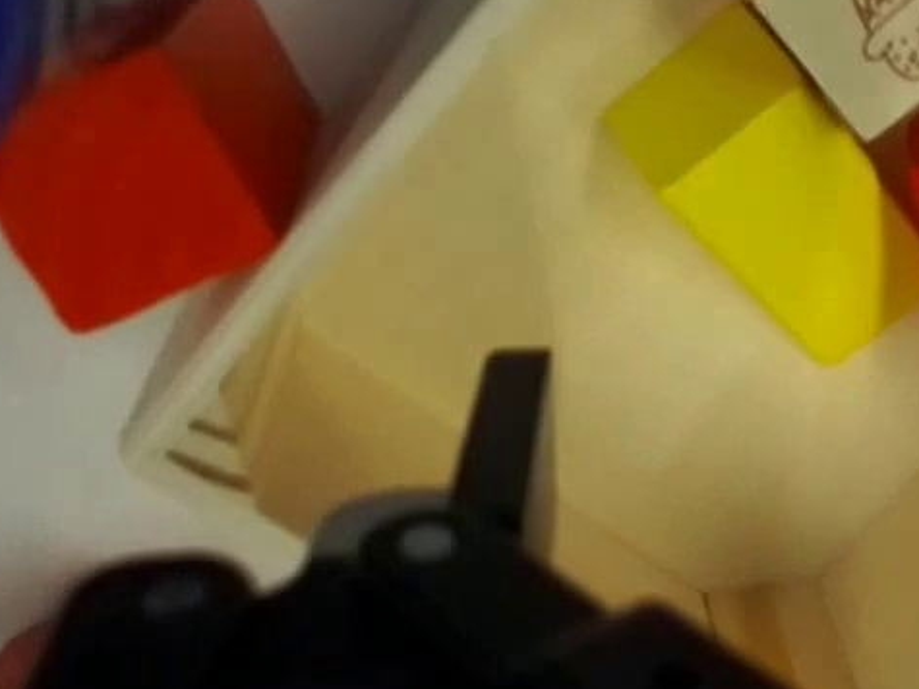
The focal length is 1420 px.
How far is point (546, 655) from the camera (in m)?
0.094
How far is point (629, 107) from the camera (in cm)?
22.8
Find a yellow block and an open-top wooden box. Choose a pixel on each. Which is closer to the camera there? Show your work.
Yellow block: pixel (751, 161), depth: about 21.2 cm
Open-top wooden box: pixel (906, 513), depth: about 26.5 cm
Compare the depths: 21.2 < 26.5
Closer: yellow block
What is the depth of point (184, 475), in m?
0.183
